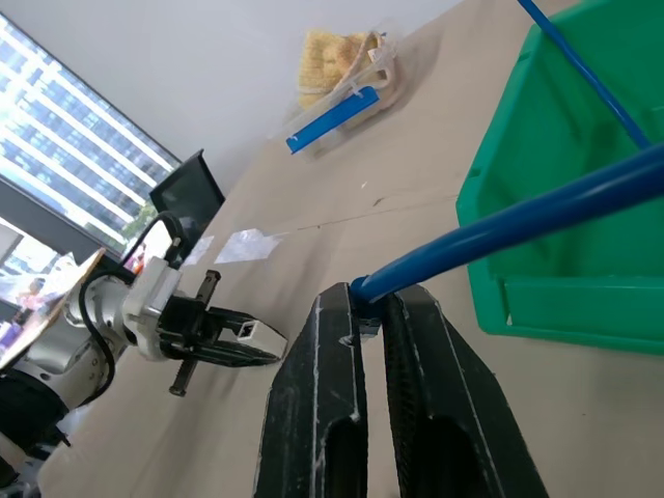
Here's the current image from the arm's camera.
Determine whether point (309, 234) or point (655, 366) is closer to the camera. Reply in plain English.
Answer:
Looks like point (655, 366).
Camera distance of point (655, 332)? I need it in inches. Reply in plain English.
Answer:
Looks like 5.7 inches.
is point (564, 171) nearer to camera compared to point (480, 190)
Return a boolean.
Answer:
false
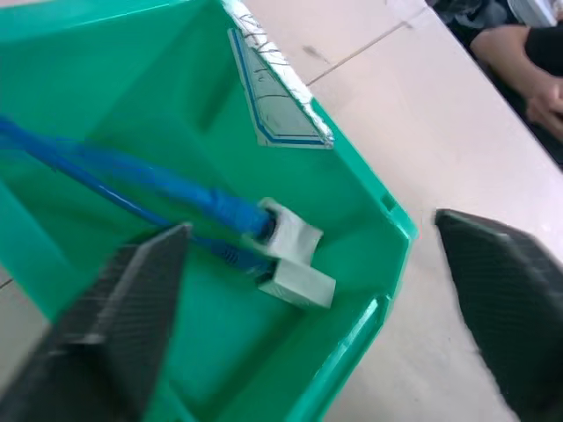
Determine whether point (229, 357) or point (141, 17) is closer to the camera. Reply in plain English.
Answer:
Looks like point (141, 17).
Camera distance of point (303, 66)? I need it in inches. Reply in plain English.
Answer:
Looks like 11.9 inches.
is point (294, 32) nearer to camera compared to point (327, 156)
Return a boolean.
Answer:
false
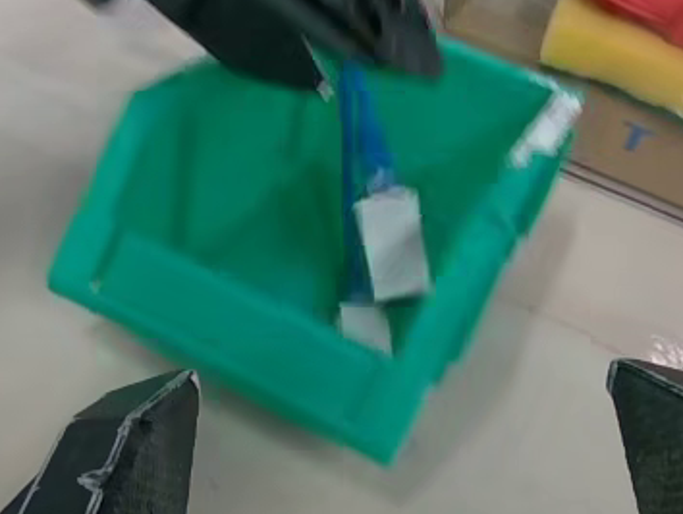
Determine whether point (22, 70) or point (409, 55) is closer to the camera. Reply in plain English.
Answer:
Looks like point (409, 55).
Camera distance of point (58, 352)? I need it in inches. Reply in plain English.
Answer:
Looks like 9.6 inches.
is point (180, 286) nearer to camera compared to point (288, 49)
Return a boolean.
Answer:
false
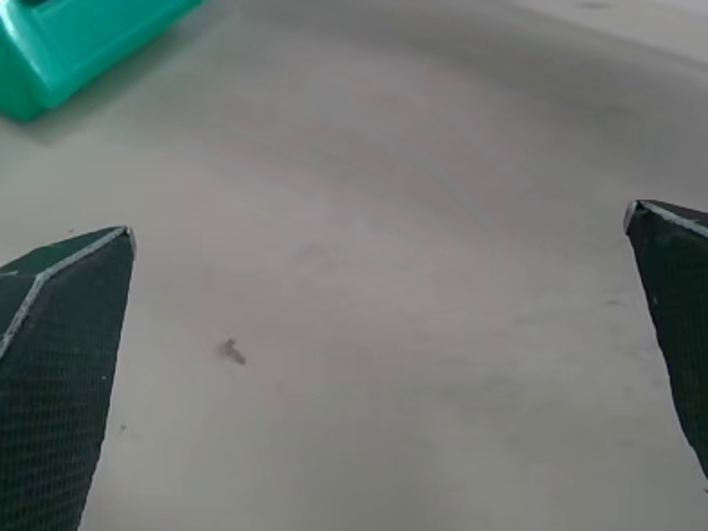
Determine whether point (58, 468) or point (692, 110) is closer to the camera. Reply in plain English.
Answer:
Looks like point (58, 468).
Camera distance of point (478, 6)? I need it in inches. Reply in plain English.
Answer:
Looks like 13.7 inches.
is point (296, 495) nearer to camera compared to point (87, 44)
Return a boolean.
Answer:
true
